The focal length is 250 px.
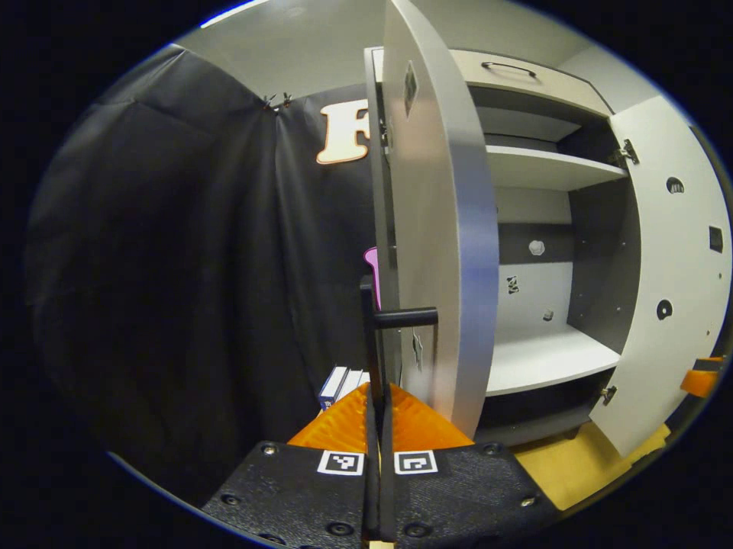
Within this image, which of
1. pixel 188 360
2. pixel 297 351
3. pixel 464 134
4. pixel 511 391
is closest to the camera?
pixel 464 134

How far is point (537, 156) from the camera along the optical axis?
26.4 cm

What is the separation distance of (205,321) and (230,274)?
17.0 cm

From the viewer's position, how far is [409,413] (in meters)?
0.096

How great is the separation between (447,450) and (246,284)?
701 millimetres

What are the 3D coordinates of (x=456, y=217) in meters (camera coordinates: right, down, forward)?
(0.032, -0.024, 0.082)

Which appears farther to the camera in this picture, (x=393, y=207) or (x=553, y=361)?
(x=553, y=361)

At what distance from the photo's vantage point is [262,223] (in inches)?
28.21

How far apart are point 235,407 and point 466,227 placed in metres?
0.720

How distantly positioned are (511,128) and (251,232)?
797 mm

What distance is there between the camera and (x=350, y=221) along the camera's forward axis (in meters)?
0.752

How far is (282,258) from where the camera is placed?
799 mm

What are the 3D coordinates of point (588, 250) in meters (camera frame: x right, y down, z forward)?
(0.554, -0.073, 0.422)

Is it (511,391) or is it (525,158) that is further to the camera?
(511,391)

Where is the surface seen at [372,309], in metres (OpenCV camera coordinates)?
(0.002, 0.017, 0.102)

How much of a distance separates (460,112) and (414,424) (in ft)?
0.500

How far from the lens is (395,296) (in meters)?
0.314

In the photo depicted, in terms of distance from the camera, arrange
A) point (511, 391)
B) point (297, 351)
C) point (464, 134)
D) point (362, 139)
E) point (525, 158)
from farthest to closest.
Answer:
point (297, 351)
point (362, 139)
point (511, 391)
point (525, 158)
point (464, 134)

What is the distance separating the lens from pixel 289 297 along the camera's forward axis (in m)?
0.824

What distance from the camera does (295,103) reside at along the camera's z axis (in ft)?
2.379

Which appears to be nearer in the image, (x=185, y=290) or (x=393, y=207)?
(x=393, y=207)

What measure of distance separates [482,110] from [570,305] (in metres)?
0.623

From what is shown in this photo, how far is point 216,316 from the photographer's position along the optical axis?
1.639 feet
